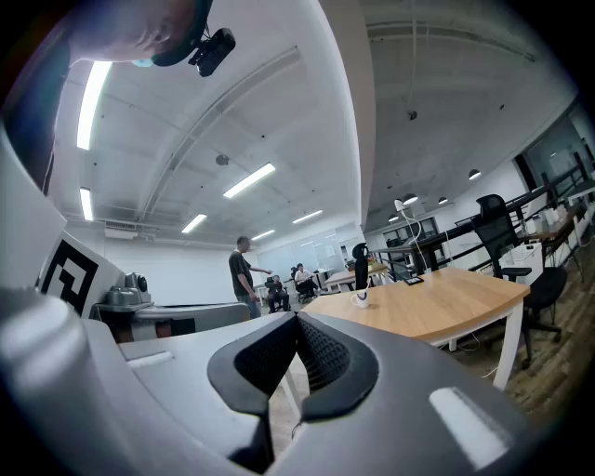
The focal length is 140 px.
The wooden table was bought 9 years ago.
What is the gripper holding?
Nothing

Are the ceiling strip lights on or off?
On

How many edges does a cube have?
A cube has 12 edges.

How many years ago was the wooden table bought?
The wooden table was bought 9 years ago.

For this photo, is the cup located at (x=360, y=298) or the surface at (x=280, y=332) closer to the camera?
I'd say the surface at (x=280, y=332).

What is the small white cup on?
The small white cup is on the wooden table.

